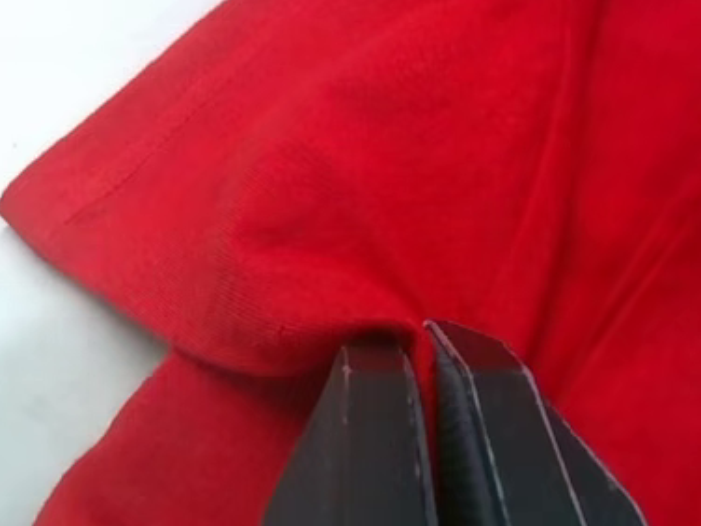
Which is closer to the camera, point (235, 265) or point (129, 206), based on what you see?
point (235, 265)

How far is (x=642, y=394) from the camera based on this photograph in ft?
0.314

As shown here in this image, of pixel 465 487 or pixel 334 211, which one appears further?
pixel 334 211

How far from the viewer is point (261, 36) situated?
147 mm

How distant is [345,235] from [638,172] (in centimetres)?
4.7

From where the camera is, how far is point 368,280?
9.6cm

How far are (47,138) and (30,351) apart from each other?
0.055m

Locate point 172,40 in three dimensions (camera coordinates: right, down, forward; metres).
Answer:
(-0.041, -0.052, 0.171)

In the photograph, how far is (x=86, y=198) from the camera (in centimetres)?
14.1

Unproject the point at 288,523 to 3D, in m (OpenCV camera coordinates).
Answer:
(-0.005, 0.022, 0.062)

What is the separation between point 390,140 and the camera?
0.366ft

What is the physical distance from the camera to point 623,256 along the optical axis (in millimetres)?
105

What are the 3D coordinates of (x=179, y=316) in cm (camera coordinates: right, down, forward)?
(-2.4, 0.8, 10.4)

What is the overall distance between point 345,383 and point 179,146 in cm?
7.7

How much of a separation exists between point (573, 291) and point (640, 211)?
16 mm

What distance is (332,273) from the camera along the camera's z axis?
9.3 centimetres

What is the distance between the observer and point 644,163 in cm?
11.2

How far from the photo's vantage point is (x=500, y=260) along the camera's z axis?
0.106 m

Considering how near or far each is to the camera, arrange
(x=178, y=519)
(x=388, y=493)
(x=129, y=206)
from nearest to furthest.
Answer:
1. (x=388, y=493)
2. (x=178, y=519)
3. (x=129, y=206)

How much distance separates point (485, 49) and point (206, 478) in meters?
0.081

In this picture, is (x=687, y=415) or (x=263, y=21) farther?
(x=263, y=21)

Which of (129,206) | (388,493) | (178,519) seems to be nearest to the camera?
(388,493)

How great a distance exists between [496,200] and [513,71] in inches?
0.98
